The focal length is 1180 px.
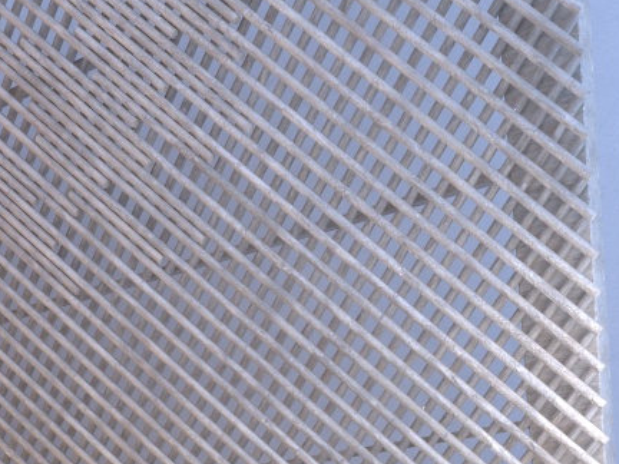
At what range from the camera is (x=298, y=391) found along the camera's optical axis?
4611mm

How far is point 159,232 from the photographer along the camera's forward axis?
6.52 m

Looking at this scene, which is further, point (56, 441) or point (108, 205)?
point (56, 441)

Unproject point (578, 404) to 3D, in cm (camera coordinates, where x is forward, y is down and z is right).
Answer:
(421, 53, 90)

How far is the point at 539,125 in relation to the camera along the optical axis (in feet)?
14.3

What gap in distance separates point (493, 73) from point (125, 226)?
1.60 meters

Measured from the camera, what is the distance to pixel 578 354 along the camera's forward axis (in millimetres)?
4136

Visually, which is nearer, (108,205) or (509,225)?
(509,225)

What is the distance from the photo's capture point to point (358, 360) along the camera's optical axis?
14.8 ft

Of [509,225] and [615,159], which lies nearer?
[509,225]

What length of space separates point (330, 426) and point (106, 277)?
1.14 m

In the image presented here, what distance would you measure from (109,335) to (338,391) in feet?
3.34

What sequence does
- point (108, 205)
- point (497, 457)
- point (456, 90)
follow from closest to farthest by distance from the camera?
point (497, 457) → point (108, 205) → point (456, 90)

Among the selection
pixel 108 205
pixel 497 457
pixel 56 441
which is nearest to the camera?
pixel 497 457

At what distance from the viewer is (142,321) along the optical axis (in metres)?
5.03

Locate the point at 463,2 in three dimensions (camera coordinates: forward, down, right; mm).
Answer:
(4452, -629, 466)

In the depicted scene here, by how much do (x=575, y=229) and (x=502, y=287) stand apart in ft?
0.88

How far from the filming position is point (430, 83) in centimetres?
448

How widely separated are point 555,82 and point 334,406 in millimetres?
1199

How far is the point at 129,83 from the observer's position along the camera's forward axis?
16.6 ft

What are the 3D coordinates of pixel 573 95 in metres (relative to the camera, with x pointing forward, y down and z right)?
(4.35, -0.37, 0.81)

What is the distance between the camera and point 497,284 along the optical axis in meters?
4.29

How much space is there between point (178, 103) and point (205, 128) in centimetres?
20
